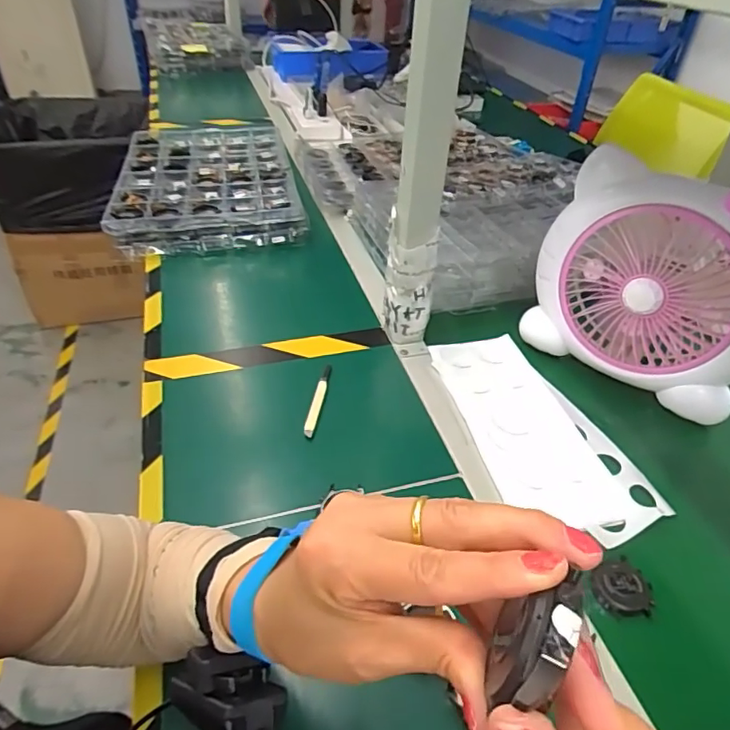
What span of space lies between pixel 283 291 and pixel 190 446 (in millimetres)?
362

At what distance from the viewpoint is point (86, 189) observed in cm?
153.7

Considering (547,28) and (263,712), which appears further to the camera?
(547,28)

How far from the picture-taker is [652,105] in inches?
60.74

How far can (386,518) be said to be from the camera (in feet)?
0.620

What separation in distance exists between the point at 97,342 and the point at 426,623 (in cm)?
186.7

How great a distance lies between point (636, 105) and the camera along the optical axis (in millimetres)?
1556

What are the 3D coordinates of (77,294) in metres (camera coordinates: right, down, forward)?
(-0.953, -0.235, 1.775)

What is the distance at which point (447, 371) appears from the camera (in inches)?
25.37

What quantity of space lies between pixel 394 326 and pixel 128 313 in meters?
1.494

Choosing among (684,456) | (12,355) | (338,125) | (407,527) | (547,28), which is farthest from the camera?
(547,28)

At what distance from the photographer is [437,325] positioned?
782mm

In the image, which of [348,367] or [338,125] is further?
[338,125]

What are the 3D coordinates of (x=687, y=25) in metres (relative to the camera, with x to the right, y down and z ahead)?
(1.209, -1.272, 1.970)

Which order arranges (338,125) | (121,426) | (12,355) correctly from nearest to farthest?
(338,125)
(121,426)
(12,355)

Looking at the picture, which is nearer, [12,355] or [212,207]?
[212,207]

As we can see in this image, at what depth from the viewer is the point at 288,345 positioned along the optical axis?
2.211 feet

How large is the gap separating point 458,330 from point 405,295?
17.8 centimetres

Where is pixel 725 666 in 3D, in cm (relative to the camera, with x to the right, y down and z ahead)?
(50.9, 42.5, 75.8)

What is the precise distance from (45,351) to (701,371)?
1.802 m

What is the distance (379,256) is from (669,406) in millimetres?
442

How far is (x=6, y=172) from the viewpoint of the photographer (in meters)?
1.481

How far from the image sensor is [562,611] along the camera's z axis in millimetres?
144
